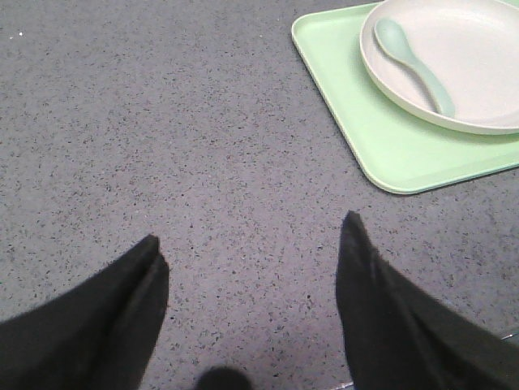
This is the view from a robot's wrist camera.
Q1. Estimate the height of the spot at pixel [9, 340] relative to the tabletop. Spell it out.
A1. Twenty-three centimetres

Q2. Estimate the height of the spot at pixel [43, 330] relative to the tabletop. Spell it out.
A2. Twenty-three centimetres

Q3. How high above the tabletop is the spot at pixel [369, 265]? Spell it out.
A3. Twenty-one centimetres

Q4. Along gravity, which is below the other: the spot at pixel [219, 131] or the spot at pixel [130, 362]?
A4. The spot at pixel [219, 131]

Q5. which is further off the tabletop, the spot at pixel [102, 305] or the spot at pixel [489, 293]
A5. The spot at pixel [102, 305]

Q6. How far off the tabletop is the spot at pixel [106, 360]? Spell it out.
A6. Twenty-one centimetres

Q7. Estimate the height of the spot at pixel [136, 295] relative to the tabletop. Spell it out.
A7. Twenty-one centimetres

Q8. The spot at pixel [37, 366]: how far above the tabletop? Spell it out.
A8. Twenty-three centimetres

